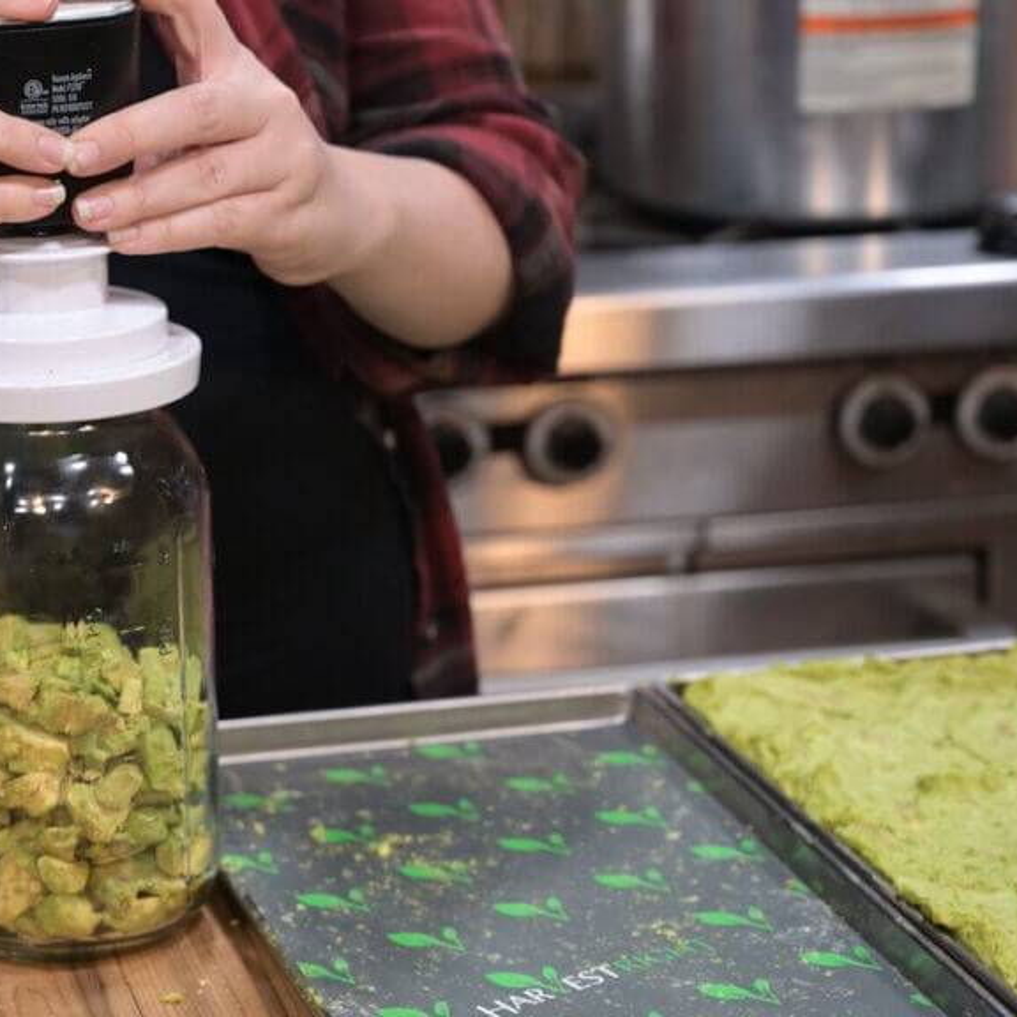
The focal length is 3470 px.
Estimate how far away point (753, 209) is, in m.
2.130
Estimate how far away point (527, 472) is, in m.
2.071
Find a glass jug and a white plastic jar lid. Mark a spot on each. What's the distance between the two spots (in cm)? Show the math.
Glass jug: at (53, 611), depth ≈ 127.7 cm
White plastic jar lid: at (43, 339), depth ≈ 123.4 cm
Difference across the image ≈ 9.9 cm
Depth difference = 127.7 - 123.4 = 4.3 cm
Total distance = √(difference across the image² + depth difference²) = √(9.9² + 4.3²) = 10.8 cm
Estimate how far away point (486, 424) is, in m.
2.059
